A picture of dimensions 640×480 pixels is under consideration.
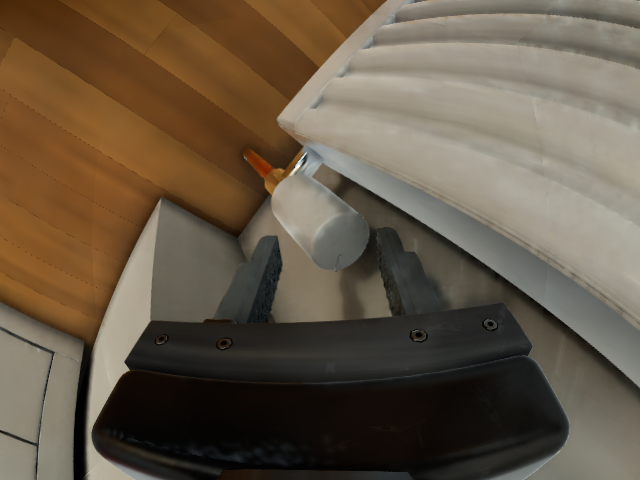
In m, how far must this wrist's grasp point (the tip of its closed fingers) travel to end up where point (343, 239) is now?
0.012

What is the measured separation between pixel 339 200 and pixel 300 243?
0.036m

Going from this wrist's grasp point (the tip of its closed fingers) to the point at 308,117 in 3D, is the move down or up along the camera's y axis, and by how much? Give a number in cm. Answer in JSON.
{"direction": "up", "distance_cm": 9.0}

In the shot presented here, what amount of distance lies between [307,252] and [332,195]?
0.041 meters

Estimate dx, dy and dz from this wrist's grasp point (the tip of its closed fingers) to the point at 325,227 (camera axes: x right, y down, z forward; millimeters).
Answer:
(-2, -11, -3)

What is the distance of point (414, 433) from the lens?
44 mm

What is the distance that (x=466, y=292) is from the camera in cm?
16.5

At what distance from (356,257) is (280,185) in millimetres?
79

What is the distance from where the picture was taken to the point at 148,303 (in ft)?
0.578

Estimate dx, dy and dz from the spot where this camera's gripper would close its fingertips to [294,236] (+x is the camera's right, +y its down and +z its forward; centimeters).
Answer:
(-2.1, -0.6, 2.2)

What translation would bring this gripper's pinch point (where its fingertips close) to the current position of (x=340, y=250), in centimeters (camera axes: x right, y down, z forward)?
(0.8, 0.2, 1.0)

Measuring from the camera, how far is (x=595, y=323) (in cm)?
6.1

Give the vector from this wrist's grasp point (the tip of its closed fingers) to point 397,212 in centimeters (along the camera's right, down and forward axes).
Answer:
(6.0, -2.7, 7.0)

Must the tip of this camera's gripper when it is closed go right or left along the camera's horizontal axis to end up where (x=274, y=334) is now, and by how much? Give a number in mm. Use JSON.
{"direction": "left", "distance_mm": 17}

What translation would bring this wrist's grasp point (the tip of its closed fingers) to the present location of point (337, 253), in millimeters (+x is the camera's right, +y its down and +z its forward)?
(6, 4, 10)

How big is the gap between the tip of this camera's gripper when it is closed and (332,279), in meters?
0.094

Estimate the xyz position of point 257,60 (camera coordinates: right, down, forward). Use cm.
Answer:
(-7.9, -22.7, 31.3)

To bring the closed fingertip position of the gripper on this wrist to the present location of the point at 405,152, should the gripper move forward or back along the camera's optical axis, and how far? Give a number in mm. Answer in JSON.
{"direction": "back", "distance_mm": 53}

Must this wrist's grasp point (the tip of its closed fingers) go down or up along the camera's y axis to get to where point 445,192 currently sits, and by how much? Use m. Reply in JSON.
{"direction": "up", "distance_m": 0.020}

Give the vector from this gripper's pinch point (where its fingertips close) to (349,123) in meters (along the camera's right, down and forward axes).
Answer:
(0.012, -0.068, -0.013)
